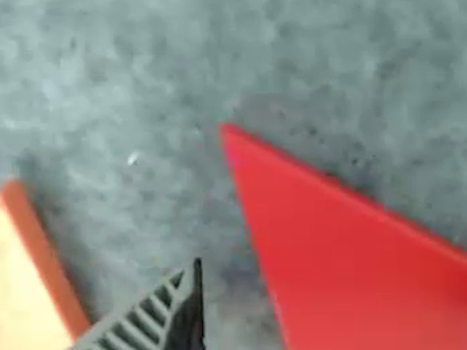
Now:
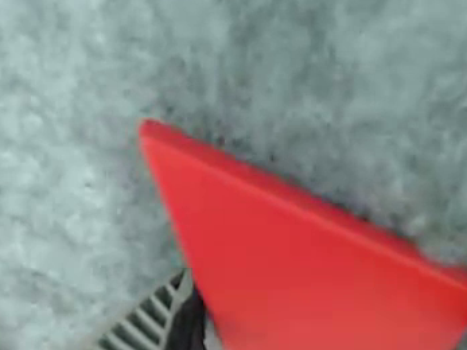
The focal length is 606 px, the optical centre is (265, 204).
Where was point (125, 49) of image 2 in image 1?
[282, 77]
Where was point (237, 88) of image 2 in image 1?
[370, 115]
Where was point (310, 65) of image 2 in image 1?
[433, 98]
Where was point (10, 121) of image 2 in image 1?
[174, 134]
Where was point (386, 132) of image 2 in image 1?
out of view
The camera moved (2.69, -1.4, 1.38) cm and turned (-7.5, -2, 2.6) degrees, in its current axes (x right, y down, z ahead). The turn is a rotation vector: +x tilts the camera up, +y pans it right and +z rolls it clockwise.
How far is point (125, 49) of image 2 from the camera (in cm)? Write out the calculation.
In image 1: (282, 77)
Lens distortion: small
With the camera's turn undone = (282, 77) rotated by (7.5, 2, -2.6) degrees = (296, -10)
Parallax in x = 296 − 125 = 171 px
Pixels from centre = 296 − 265 = 31 px
Depth = (focal length × move right − pixels from centre × move ahead) ÷ parallax = (606 × 2.69 − 31 × 1.38) ÷ 171 = (1630.14 − 42.78) ÷ 171 = 1587.36 ÷ 171 = 9.3 cm
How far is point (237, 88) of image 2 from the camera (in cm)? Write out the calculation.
In image 1: (370, 115)
Lens distortion: small
With the camera's turn undone = (370, 115) rotated by (7.5, 2, -2.6) degrees = (389, 26)
Parallax in x = 389 − 237 = 152 px
Pixels from centre = 389 − 265 = 124 px
Depth = (focal length × move right − pixels from centre × move ahead) ÷ parallax = (606 × 2.69 − 124 × 1.38) ÷ 152 = (1630.14 − 171.12) ÷ 152 = 1459.02 ÷ 152 = 9.6 cm
